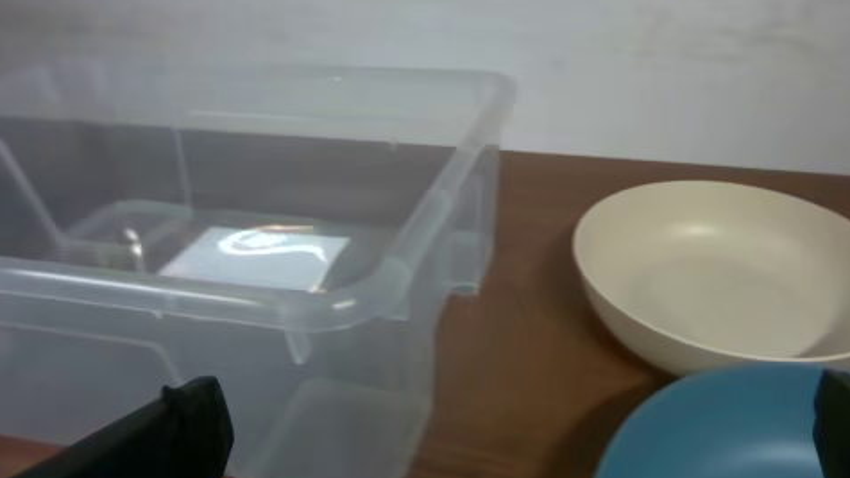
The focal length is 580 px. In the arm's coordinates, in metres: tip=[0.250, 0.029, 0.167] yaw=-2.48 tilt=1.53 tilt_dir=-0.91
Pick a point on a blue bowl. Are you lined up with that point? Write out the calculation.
Blue bowl: pixel (711, 455)
Spot straight below the gripper: below the picture
Error right in the picture ≈ 0.092 m
Error up in the picture ≈ 0.117 m
Picture right, in the arm's axes = (cos(yaw), sin(yaw)) = (cos(-2.48), sin(-2.48)) = (-0.789, -0.614)
Picture up, in the arm's axes = (-sin(yaw), cos(yaw)) = (0.614, -0.789)
Move = error right × picture right + error up × picture up = 0.092 × (-0.789, -0.614) + 0.117 × (0.614, -0.789) = (-0.001, -0.149) m
Goal = tip + move = (0.250, 0.029) + (-0.001, -0.149) = (0.249, -0.120) m
Distance to move = √((-0.001)² + (-0.149)²) = 0.149 m
Lined up (within 0.02 m)? 0.149 ≥ 0.02, so no
